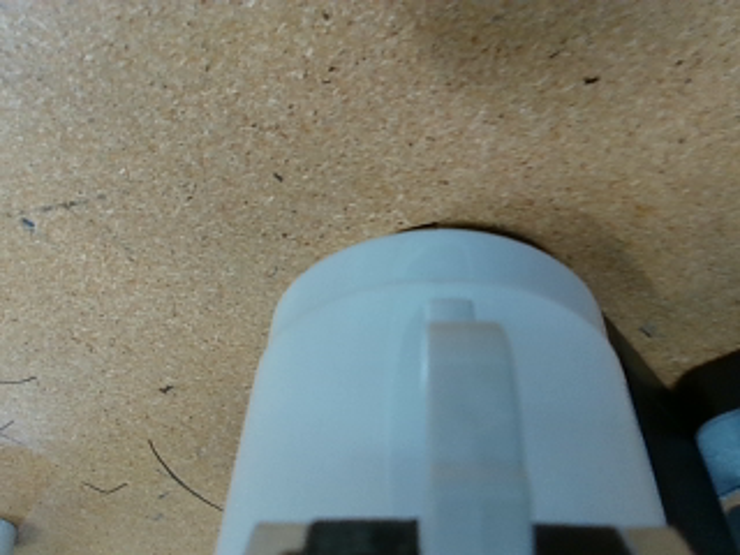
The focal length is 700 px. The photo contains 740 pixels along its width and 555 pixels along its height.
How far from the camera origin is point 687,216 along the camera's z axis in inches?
11.60

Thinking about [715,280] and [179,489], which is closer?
[715,280]

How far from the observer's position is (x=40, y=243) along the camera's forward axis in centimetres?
29.5

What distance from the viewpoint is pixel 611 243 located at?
305 millimetres

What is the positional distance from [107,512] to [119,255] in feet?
0.791

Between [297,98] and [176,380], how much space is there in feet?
0.591

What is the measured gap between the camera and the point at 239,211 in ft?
0.938

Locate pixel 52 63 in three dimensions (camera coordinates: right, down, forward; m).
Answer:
(-0.110, -0.071, 0.238)

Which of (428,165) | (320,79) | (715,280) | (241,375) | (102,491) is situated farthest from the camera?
(102,491)

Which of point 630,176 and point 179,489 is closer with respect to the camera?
point 630,176

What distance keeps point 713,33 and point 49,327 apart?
0.987 ft

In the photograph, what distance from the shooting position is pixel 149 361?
354 mm

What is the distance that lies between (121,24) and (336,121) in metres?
0.077

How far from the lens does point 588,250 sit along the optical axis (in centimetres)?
30.7

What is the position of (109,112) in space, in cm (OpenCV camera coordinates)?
(-9.6, -5.8, 25.2)

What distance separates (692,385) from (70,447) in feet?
1.127

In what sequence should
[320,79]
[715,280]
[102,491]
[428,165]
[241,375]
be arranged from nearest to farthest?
[320,79] < [428,165] < [715,280] < [241,375] < [102,491]

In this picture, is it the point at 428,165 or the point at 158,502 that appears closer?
the point at 428,165

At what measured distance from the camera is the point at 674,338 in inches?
13.89

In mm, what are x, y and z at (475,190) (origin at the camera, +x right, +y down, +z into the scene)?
(37, -34, 281)

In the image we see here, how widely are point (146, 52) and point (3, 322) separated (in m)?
0.165

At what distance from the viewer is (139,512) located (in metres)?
0.466

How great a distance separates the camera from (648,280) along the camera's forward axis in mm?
322
